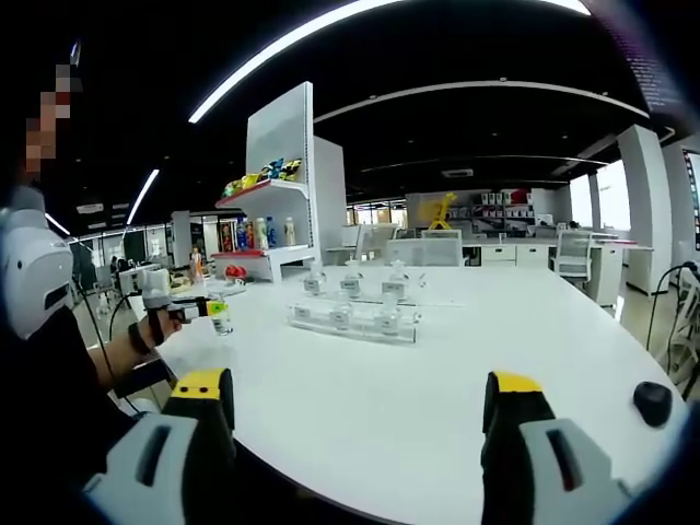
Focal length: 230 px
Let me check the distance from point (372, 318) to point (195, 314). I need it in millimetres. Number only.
370
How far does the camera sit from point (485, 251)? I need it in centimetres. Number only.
220.8
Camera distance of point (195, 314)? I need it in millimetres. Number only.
359
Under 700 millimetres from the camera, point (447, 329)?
yep
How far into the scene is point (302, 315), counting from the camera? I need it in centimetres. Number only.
56.4
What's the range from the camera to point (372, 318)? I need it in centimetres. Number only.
48.5
